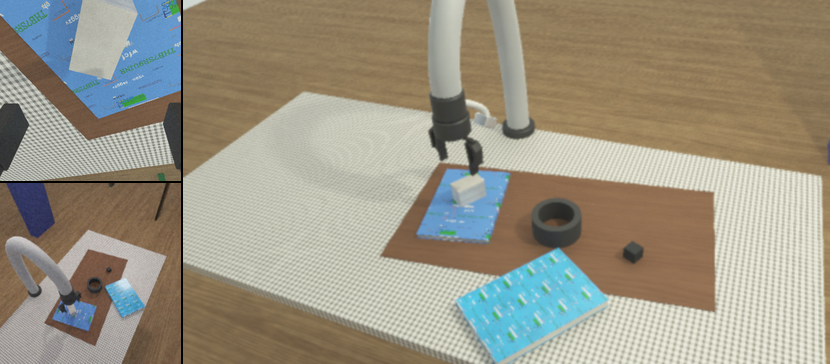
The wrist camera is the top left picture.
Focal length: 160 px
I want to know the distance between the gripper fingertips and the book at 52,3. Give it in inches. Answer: 4.6 in
